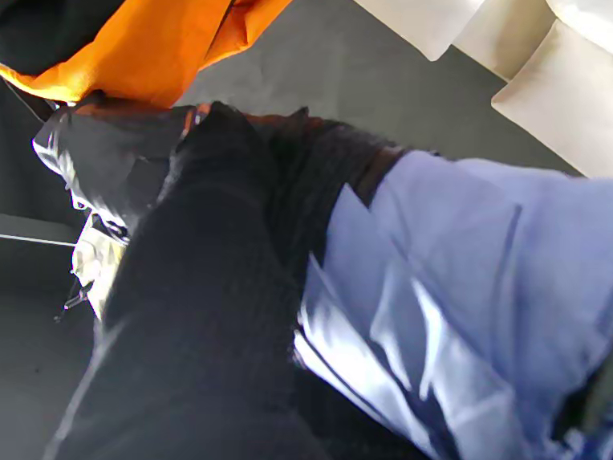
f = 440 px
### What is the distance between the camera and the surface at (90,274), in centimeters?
135

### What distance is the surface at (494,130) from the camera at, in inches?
24

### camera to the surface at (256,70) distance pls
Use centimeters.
93

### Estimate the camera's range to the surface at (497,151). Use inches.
24

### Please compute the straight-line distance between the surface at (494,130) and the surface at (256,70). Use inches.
21

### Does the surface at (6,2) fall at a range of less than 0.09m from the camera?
No

